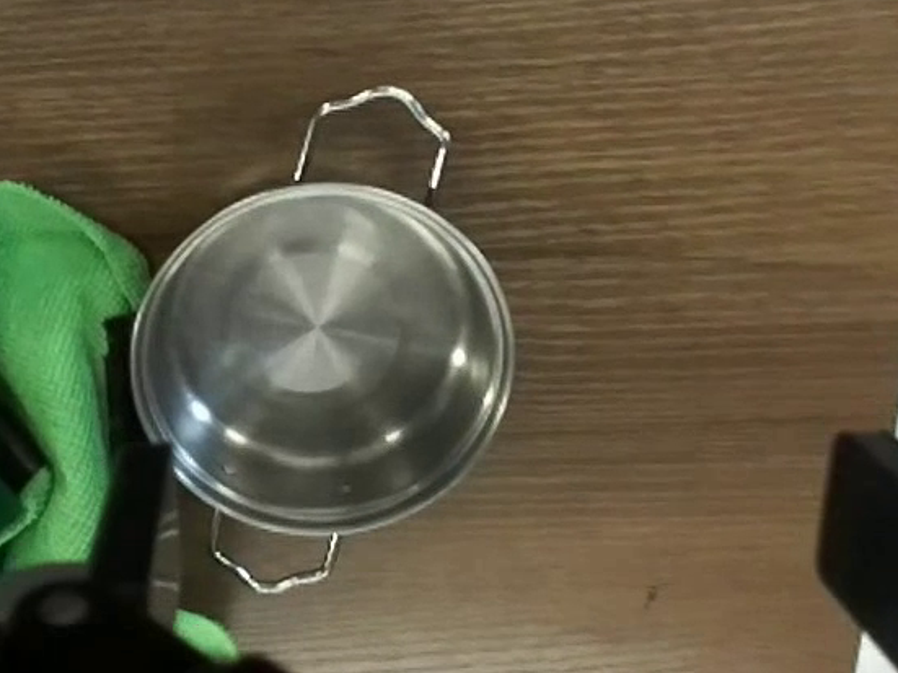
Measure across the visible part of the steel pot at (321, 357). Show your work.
Physical span ~ 9.7 cm
Edges: (235, 204), (437, 498)
Apparent span = sqrt((437 - 235)**2 + (498 - 204)**2) = 357 px
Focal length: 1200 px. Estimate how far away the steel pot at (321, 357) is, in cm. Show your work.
Depth = focal length * physical span / apparent span = 1200 * 9.7 / 357 = 32.6 cm
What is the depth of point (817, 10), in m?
0.31
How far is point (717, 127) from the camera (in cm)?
31.8
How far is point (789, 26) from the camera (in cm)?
30.8
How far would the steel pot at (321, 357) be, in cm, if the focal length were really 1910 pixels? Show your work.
Depth = focal length * physical span / apparent span = 1910 * 9.7 / 357 = 51.9 cm
